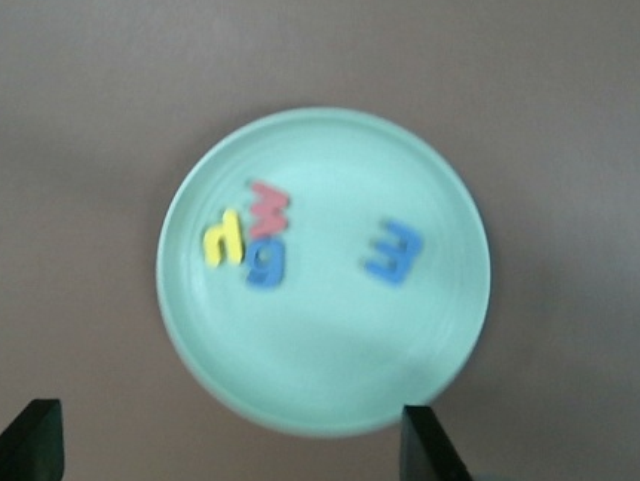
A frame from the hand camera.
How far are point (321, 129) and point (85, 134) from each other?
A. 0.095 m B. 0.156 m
B

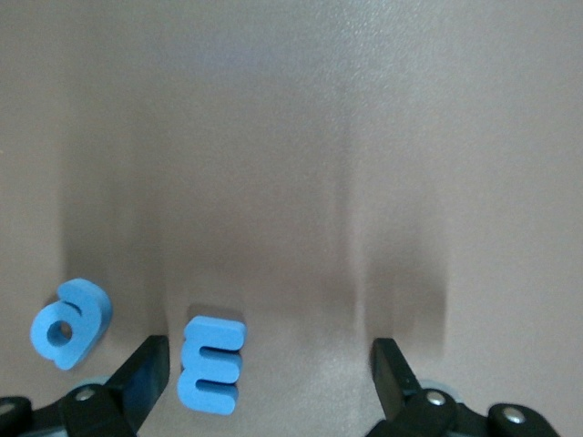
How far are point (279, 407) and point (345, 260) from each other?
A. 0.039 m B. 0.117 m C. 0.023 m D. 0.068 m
D

